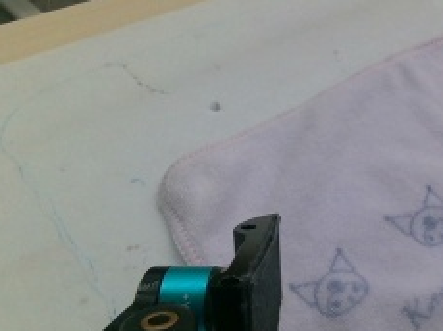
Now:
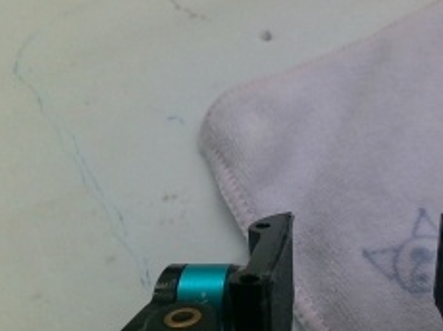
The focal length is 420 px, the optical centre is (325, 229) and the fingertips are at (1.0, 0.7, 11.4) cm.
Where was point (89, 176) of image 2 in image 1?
[64, 232]
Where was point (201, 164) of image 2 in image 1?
[159, 219]
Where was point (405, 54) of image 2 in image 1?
[329, 120]
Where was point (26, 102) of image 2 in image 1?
[8, 171]
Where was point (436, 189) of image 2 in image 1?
[350, 232]
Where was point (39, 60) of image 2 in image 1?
[20, 133]
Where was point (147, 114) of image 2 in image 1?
[113, 178]
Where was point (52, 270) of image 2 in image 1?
[34, 312]
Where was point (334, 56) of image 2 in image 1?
[271, 123]
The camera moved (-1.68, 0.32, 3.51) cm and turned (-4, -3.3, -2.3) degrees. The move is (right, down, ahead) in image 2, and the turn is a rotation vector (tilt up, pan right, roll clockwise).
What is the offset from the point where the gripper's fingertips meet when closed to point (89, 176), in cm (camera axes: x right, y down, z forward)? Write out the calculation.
In image 1: (64, 232)
Lens distortion: small, but the shift is too small to rely on once the turn is undone
Depth ≈ 13.9 cm
Right of the camera = (x - centre x) · depth / focal length = (89 - 325) · 13.9 / 420 = -7.8 cm
Down from the camera = (y - centre y) · depth / focal length = (176 - 229) · 13.9 / 420 = -1.8 cm
From the fingertips = (right, down, depth) - fingertips = (-7.8, -1.8, 13.9) - (1.0, 0.7, 11.4) = (-8.8, -2.5, 2.5) cm
Between the fingers? no
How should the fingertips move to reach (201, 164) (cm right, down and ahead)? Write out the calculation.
In image 1: (159, 219)
Lens distortion: small
Without the rotation = (159, 219) rotated by (4, 3.3, 2.3) degrees = (187, 184)
Parallax in y = 184 - 164 = 20 px
Pixels from centre = 184 - 229 = -45 px
Depth = (focal length · move down - pixels from centre · move ahead) / parallax = (420 · 0.32 - (-45) · 3.51) / 20 = (134.4 - (-157.95)) / 20 = 292.35 / 20 = 14.6 cm
Right of the camera = (x - centre x) · depth / focal length = (201 - 325) · 14.6 / 420 = -4.3 cm
Down from the camera = (y - centre y) · depth / focal length = (164 - 229) · 14.6 / 420 = -2.3 cm
From the fingertips = (right, down, depth) - fingertips = (-4.3, -2.3, 14.6) - (1.0, 0.7, 11.4) = (-5.3, -3.0, 3.2) cm
Between the fingers? no
